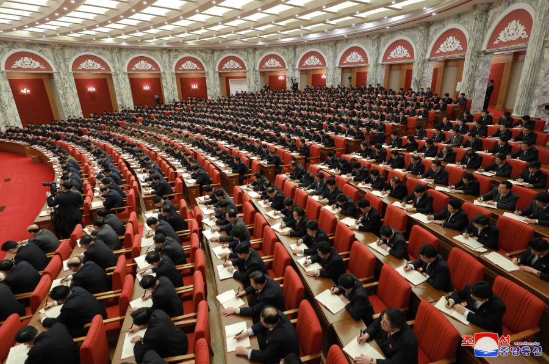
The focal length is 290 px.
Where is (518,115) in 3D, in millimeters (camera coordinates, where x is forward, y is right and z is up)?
(9508, 8059, 2203)

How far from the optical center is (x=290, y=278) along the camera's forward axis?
348 centimetres

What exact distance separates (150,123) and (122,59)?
8.17 meters

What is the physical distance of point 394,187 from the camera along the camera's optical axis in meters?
5.63

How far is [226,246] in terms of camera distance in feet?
14.8

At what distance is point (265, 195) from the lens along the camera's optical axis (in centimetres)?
622

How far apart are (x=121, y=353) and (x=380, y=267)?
10.6 feet

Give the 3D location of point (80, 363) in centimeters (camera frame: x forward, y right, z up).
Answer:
(284, -191, -178)

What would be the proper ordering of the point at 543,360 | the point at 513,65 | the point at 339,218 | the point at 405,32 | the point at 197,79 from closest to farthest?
the point at 543,360 < the point at 339,218 < the point at 513,65 < the point at 405,32 < the point at 197,79

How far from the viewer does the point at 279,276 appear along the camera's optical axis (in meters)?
4.01

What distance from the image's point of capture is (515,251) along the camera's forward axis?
3832 mm

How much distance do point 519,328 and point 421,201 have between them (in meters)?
2.47

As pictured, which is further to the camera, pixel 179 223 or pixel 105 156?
pixel 105 156

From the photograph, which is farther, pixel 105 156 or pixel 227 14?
pixel 227 14

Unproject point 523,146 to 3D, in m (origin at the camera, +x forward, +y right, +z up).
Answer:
(6.15, 5.30, 0.75)

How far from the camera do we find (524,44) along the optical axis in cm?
959

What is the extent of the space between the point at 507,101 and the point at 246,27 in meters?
14.2

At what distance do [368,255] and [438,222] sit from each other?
5.40 ft

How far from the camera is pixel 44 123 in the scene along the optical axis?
2012 cm

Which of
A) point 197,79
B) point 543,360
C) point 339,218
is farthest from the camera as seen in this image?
point 197,79

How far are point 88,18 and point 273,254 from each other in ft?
53.3

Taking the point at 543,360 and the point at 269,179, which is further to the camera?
the point at 269,179

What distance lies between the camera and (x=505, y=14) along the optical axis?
411 inches
